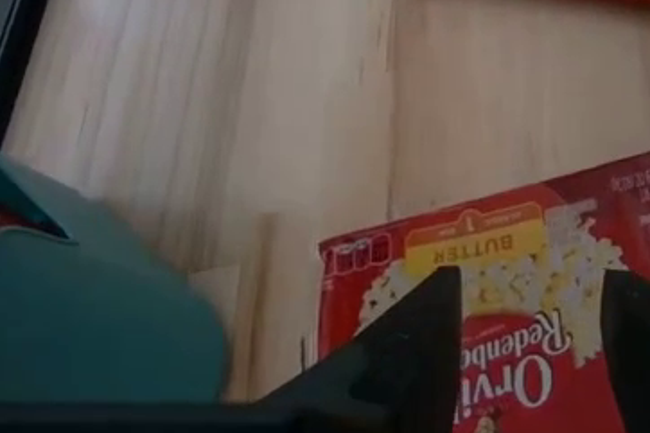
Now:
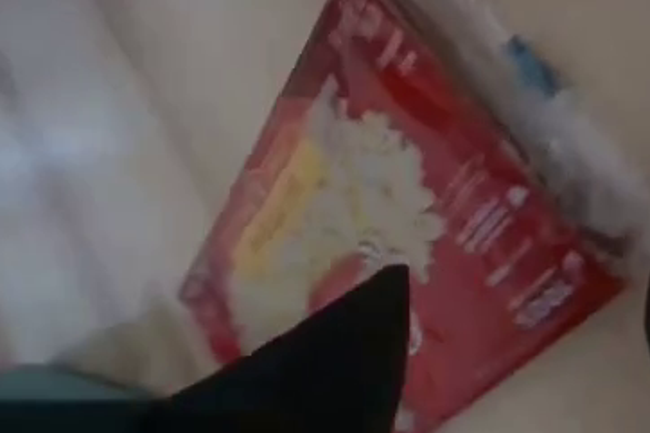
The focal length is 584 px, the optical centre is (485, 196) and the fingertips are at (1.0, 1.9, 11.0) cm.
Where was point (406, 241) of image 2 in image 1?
[582, 334]
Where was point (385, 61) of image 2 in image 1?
[646, 220]
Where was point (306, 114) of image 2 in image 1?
[554, 207]
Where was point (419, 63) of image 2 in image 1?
out of view
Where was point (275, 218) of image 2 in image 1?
[470, 251]
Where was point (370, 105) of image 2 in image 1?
[612, 236]
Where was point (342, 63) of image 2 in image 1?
[608, 199]
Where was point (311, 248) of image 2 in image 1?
[488, 289]
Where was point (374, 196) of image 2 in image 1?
[575, 290]
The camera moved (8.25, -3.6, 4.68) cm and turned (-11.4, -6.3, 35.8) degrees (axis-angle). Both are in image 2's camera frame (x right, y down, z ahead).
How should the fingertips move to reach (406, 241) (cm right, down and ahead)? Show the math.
Same point in image 1: (582, 334)
Lens distortion: small
With the camera's turn undone = (582, 334) rotated by (11.4, 6.3, -35.8) degrees = (672, 122)
Shift in x = 672 - 406 = 266 px
Pixels from centre = 672 - 485 = 187 px
Depth = (focal length * move right - pixels from centre * move ahead) / shift = (584 * 8.25 - 187 * 4.68) / 266 = (4818 - 875.16) / 266 = 3942.84 / 266 = 14.8 cm
Right of the camera = (x - centre x) * depth / focal length = (406 - 485) * 14.8 / 584 = -2.0 cm
Down from the camera = (y - centre y) * depth / focal length = (241 - 196) * 14.8 / 584 = 1.1 cm
From the fingertips = (right, down, depth) - fingertips = (-2.0, 1.1, 14.8) - (1.0, 1.9, 11.0) = (-3.0, -0.8, 3.8) cm
Between the fingers? no
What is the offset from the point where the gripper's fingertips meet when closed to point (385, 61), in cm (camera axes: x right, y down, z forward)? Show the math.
Same point in image 1: (646, 220)
Lens distortion: small
With the camera's turn undone = (646, 220) rotated by (11.4, 6.3, -35.8) degrees = (665, -17)
Shift in x = 665 - 385 = 280 px
Pixels from centre = 665 - 485 = 180 px
Depth = (focal length * move right - pixels from centre * move ahead) / shift = (584 * 8.25 - 180 * 4.68) / 280 = (4818 - 842.4) / 280 = 3975.6 / 280 = 14.2 cm
Right of the camera = (x - centre x) * depth / focal length = (385 - 485) * 14.2 / 584 = -2.4 cm
Down from the camera = (y - centre y) * depth / focal length = (61 - 196) * 14.2 / 584 = -3.3 cm
From the fingertips = (right, down, depth) - fingertips = (-2.4, -3.3, 14.2) - (1.0, 1.9, 11.0) = (-3.4, -5.2, 3.2) cm
Between the fingers? no
